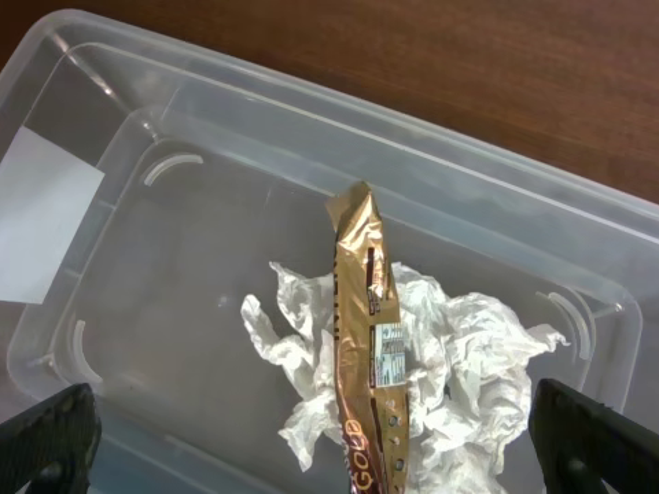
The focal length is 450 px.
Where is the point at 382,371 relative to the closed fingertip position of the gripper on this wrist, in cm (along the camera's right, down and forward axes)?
(2.8, 2.5, 11.7)

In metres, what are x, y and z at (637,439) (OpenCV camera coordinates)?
(0.047, 0.029, 0.068)

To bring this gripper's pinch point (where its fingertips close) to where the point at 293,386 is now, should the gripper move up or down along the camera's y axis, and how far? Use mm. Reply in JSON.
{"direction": "down", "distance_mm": 44}

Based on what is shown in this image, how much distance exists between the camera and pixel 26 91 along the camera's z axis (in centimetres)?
19.3

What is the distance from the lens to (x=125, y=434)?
24.9 cm

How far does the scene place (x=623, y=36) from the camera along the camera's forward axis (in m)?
0.28

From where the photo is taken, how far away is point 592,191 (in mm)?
169

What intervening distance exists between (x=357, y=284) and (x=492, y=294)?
0.09 metres

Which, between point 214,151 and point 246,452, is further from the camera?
point 214,151

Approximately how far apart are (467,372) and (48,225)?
232 mm

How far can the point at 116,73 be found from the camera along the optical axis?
22.2 cm

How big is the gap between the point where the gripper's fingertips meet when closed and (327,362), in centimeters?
13.1

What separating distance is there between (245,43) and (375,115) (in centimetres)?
16.3

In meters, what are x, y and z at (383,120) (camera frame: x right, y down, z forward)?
(0.022, -0.052, 0.182)

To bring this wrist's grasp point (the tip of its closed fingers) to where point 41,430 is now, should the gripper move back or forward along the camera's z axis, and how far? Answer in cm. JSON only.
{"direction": "back", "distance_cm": 2.0}

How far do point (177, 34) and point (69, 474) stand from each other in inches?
11.67

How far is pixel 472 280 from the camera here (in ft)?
0.83

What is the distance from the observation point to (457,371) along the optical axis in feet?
0.75

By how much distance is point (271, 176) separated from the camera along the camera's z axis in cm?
27.4

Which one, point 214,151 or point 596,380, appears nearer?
point 596,380

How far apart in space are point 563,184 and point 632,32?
19.0cm

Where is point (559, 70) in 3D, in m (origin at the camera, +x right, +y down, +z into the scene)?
(0.145, -0.111, 0.282)

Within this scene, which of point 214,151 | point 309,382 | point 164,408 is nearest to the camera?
point 309,382

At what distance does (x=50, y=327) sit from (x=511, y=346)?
261 millimetres

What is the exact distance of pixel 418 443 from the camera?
22.0 centimetres

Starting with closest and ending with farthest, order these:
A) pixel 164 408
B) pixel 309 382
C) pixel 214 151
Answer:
pixel 309 382
pixel 164 408
pixel 214 151

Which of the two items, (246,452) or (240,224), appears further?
(240,224)
